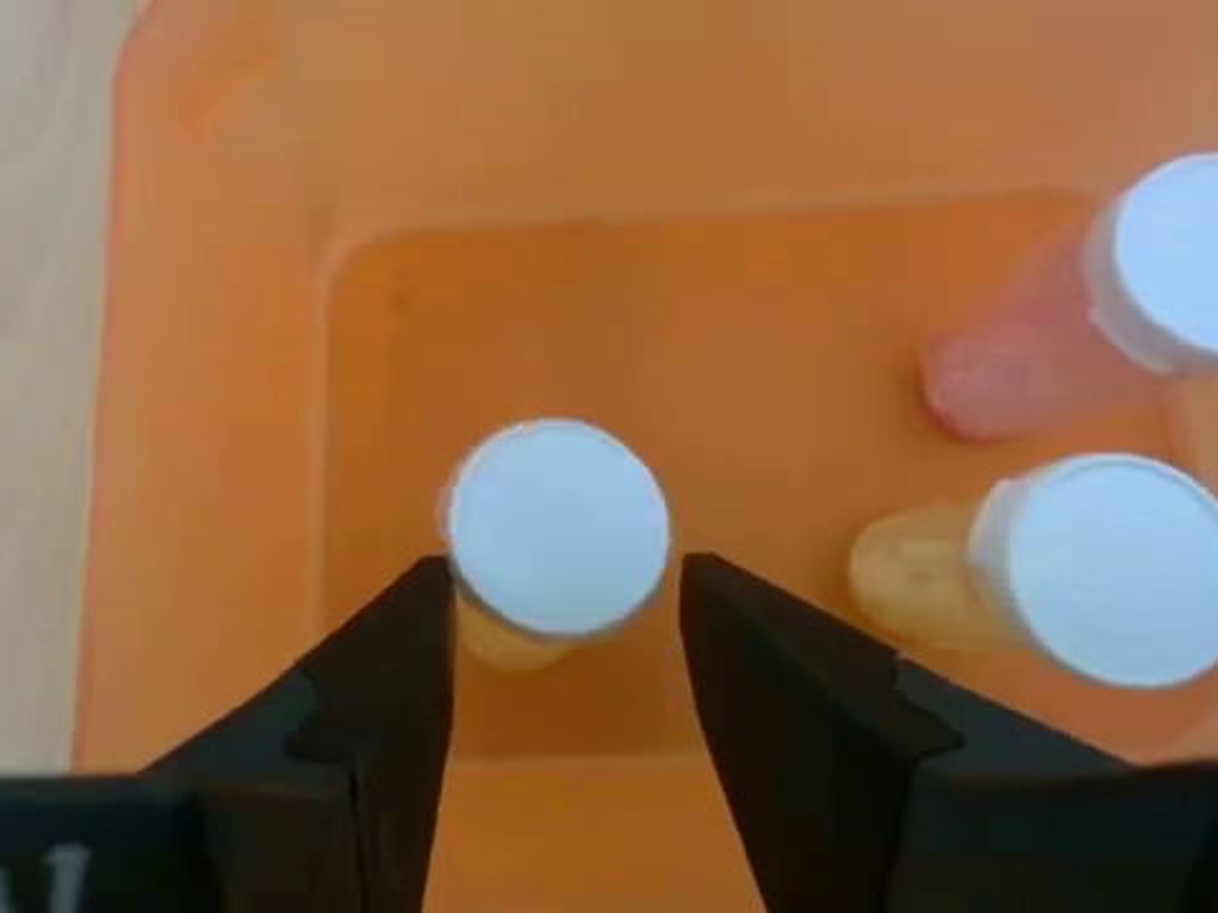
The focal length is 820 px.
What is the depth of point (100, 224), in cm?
17.8
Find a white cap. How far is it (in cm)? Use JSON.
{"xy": [1107, 546], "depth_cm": 8.9}
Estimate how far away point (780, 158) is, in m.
0.169
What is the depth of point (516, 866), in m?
0.148
